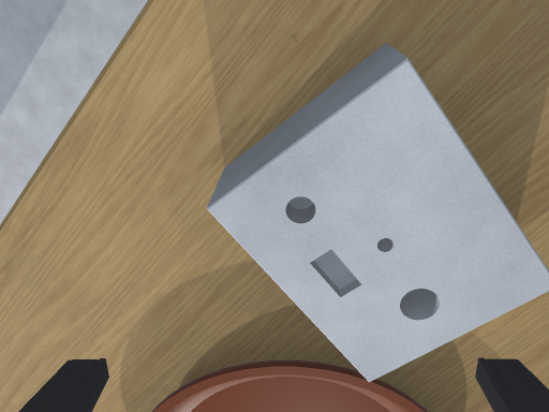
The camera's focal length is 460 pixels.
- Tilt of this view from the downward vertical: 26 deg
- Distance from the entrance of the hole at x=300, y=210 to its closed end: 1.0 cm
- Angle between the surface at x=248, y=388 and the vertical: 90 deg
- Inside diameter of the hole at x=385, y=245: 0.5 cm
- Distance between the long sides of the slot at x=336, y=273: 0.9 cm
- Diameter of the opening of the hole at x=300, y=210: 0.9 cm
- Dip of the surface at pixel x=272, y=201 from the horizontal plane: 0 deg
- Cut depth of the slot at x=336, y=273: 0.4 cm
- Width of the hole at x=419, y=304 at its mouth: 1.3 cm
